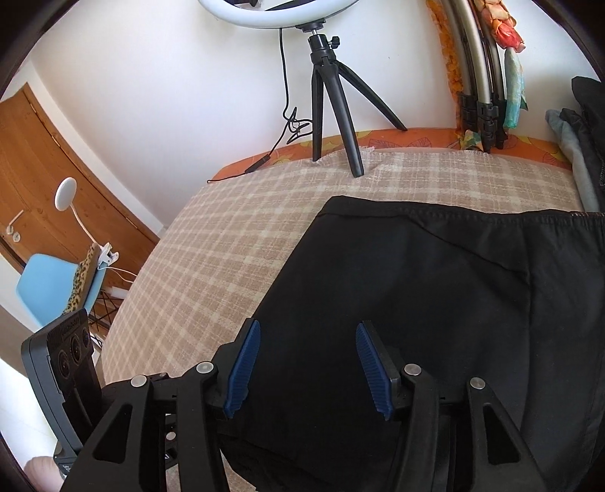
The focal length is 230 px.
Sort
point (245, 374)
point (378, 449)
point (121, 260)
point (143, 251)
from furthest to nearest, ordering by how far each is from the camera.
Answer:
1. point (143, 251)
2. point (121, 260)
3. point (378, 449)
4. point (245, 374)

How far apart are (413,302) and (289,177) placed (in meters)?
0.279

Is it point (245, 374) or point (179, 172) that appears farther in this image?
point (179, 172)

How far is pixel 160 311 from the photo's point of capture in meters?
0.319

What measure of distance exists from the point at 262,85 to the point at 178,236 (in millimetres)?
360

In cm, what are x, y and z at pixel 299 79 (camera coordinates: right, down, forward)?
(-1.0, -31.8, 31.5)

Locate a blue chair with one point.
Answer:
[56,291]

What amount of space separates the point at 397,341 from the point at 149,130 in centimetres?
92.8

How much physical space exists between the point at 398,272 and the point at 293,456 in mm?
159

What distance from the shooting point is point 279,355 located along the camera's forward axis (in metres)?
0.171

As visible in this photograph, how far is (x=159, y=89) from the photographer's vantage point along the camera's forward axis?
414 mm

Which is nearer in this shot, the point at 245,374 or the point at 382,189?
the point at 245,374

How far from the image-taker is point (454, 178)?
210 millimetres

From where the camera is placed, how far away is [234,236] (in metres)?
0.326

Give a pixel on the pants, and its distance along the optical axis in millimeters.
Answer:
(415, 302), 156 millimeters

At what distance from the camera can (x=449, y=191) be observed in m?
0.204

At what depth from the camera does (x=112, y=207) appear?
1.193 meters

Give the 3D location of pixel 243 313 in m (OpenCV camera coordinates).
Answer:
(-0.064, 0.053, 0.232)

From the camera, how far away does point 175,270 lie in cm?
36.8
